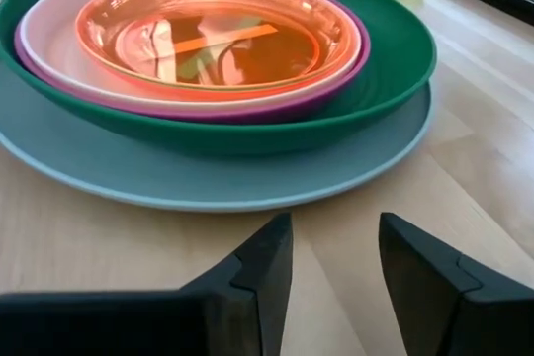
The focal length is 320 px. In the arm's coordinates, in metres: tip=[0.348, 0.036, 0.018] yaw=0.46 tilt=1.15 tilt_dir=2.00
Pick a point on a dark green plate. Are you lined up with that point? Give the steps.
Dark green plate: at (401, 62)
Spot straight below the gripper: (326, 277)
Offset right in the picture ≈ 0.051 m
Offset up in the picture ≈ 0.140 m
Picture right, in the arm's axes = (cos(yaw), sin(yaw)) = (cos(0.46), sin(0.46)) = (0.896, 0.444)
Picture up, in the arm's axes = (-sin(yaw), cos(yaw)) = (-0.444, 0.896)
Move = offset right · picture right + offset up · picture up = 0.051 · (0.896, 0.444) + 0.140 · (-0.444, 0.896) = (-0.016, 0.148) m
Target = tip + move = (0.348, 0.036) + (-0.016, 0.148) = (0.332, 0.184) m
Distance to move = √((-0.016)² + 0.148²) = 0.149 m
Lined up (within 0.02 m)? 0.149 ≥ 0.02, so no
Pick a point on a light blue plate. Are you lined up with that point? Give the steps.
Light blue plate: at (101, 162)
Spot straight below the gripper: (326, 277)
Offset right in the picture ≈ -0.105 m
Offset up in the picture ≈ 0.044 m
Picture right, in the arm's axes = (cos(yaw), sin(yaw)) = (cos(0.46), sin(0.46)) = (0.896, 0.444)
Picture up, in the arm's axes = (-sin(yaw), cos(yaw)) = (-0.444, 0.896)
Move = offset right · picture right + offset up · picture up = -0.105 · (0.896, 0.444) + 0.044 · (-0.444, 0.896) = (-0.114, -0.007) m
Target = tip + move = (0.348, 0.036) + (-0.114, -0.007) = (0.234, 0.029) m
Distance to move = √((-0.114)² + (-0.007)²) = 0.114 m
Lined up (within 0.02 m)? 0.114 ≥ 0.02, so no
